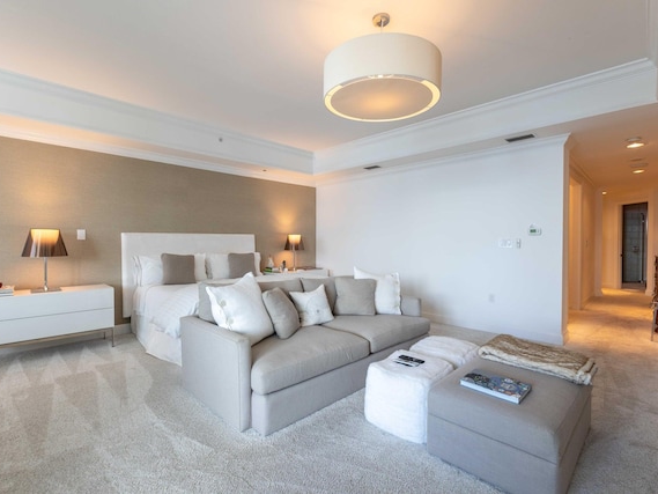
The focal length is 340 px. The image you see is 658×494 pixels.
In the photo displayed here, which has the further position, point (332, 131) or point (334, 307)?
point (332, 131)

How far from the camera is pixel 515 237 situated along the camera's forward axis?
168 inches

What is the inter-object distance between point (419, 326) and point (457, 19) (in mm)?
2535

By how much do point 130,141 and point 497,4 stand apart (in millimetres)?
3995

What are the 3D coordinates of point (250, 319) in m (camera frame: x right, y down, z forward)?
(-0.57, 0.53, 2.48)

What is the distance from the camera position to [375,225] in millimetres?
5754

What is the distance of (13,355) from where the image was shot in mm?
3576

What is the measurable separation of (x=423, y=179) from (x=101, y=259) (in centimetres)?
453

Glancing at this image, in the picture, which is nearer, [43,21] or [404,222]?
[43,21]

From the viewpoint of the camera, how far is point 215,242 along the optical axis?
205 inches

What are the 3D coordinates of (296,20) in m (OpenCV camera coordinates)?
(-0.23, -1.63, 2.44)

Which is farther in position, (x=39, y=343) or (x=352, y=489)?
(x=39, y=343)

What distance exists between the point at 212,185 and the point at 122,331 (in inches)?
93.5

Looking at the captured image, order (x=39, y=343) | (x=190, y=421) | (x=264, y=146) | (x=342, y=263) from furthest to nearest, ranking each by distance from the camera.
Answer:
1. (x=342, y=263)
2. (x=264, y=146)
3. (x=39, y=343)
4. (x=190, y=421)

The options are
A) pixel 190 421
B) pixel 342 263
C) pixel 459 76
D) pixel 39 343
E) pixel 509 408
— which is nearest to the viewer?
pixel 509 408

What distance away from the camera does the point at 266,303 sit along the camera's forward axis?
2672 millimetres

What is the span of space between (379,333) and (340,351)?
50 centimetres

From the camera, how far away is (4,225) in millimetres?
3649

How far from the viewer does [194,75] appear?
10.6 feet

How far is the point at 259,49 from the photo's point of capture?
2.79 meters

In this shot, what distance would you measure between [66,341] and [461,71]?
520 centimetres

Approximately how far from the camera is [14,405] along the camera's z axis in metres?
2.50

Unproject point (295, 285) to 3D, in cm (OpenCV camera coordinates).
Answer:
(-32, 36, 322)
